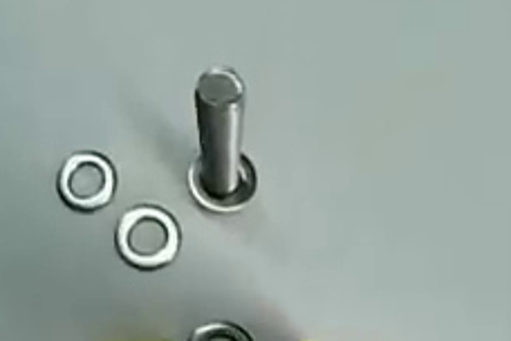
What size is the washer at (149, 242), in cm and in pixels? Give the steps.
True span ≈ 1.9 cm
Opposite edges: (149, 205), (149, 270)
Span in the image = 270 - 205 = 65 px
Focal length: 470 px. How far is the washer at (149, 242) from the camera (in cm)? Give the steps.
Distance from the camera = focal length × true span / span in the image = 470 × 1.9 / 65 = 13.7 cm
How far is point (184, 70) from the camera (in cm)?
15.6
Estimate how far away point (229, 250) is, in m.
0.134
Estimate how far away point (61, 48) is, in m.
0.161
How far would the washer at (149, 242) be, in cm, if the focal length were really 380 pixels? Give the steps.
Distance from the camera = focal length × true span / span in the image = 380 × 1.9 / 65 = 11.1 cm
